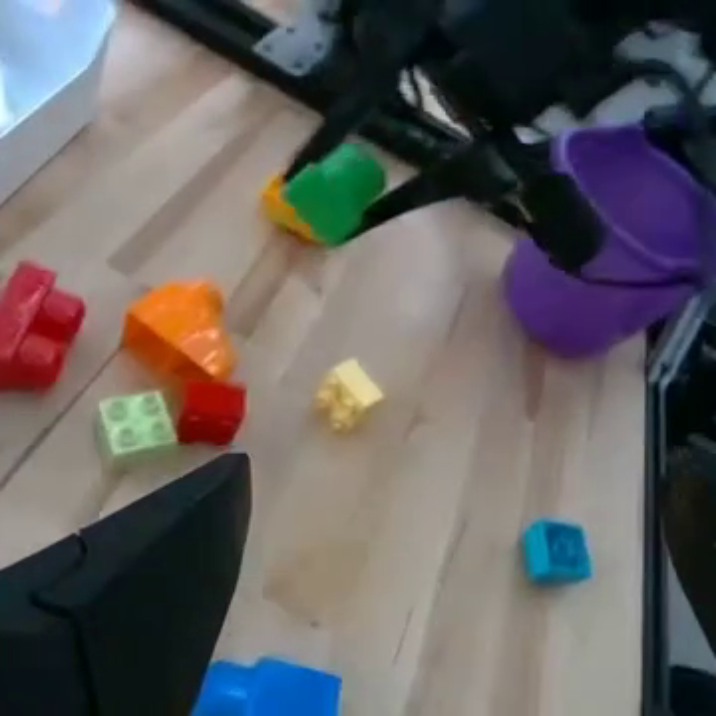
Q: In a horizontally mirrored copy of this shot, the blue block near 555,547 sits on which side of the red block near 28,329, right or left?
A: left
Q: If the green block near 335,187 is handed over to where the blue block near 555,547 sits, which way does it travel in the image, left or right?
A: right
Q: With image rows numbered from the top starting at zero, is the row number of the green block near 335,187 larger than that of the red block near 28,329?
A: no
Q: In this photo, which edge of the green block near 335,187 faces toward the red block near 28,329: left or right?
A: left
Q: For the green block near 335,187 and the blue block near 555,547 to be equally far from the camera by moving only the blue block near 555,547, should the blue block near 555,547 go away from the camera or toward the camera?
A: toward the camera
